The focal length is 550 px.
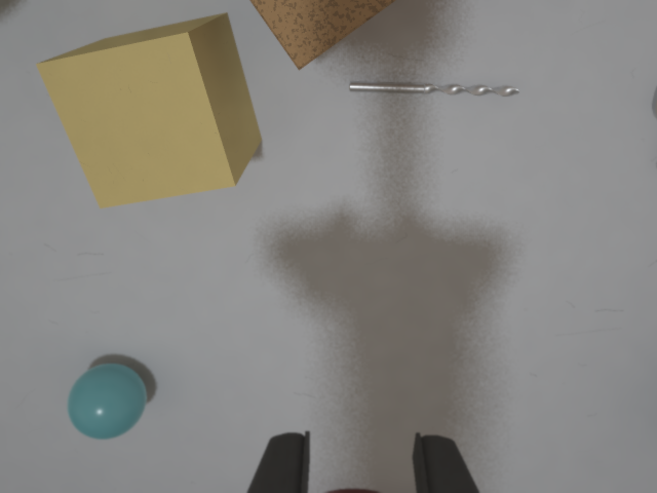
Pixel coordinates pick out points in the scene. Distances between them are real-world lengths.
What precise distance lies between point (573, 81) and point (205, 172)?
0.496 feet

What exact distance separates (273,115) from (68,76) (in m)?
0.083

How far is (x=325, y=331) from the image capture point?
0.294m

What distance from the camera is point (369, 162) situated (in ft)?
0.808

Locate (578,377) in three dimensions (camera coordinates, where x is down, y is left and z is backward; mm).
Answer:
(71, -136, -297)

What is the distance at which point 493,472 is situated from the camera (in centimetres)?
33.9

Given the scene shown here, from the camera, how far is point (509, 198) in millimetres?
250

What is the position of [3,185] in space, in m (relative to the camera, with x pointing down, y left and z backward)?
(-0.029, 0.154, -0.266)

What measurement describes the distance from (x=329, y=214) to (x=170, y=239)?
8.0 centimetres

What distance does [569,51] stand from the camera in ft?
0.713

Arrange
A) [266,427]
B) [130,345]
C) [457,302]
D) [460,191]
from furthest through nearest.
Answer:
[266,427] > [130,345] > [457,302] > [460,191]

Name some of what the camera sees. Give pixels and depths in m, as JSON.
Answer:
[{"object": "ball", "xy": [106, 401], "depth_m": 0.285}, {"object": "cube", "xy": [156, 111], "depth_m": 0.188}]

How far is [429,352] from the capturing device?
29.6cm

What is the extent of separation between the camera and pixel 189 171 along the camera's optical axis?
19.7 centimetres

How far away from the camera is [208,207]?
0.865 feet

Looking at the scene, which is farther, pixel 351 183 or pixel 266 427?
pixel 266 427

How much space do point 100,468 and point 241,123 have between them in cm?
26.7

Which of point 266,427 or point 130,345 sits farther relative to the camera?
point 266,427
